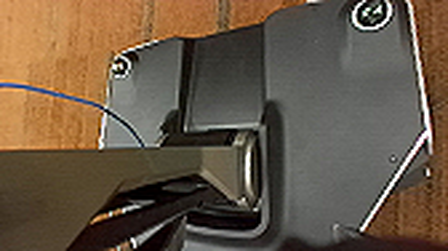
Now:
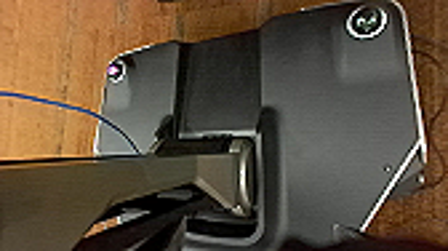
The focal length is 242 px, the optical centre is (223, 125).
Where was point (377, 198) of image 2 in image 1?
[382, 191]
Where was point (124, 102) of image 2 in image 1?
[129, 97]
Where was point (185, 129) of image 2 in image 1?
[190, 123]
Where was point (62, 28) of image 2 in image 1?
[67, 25]
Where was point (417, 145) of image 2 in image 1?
[422, 137]
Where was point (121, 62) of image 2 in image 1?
[125, 59]
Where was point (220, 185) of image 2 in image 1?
[225, 177]
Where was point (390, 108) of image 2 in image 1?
[396, 100]
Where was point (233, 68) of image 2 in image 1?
[237, 62]
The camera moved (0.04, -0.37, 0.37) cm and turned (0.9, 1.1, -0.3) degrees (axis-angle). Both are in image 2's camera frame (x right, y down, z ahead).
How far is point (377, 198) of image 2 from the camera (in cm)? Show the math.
Match in image 1: (382, 191)
Lens distortion: small
Without the rotation = (382, 191) rotated by (-0.9, -1.1, 0.3) degrees = (376, 195)
Disparity in y = 195 − 198 = -3 px, too small to triangulate
Estimated depth ≈ 34.5 cm
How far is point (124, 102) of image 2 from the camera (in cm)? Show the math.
Match in image 1: (129, 97)
Lens distortion: small
Without the rotation = (129, 97) rotated by (-0.9, -1.1, 0.3) degrees = (124, 100)
Disparity in y = 100 − 102 = -2 px, too small to triangulate
Estimated depth ≈ 58.4 cm
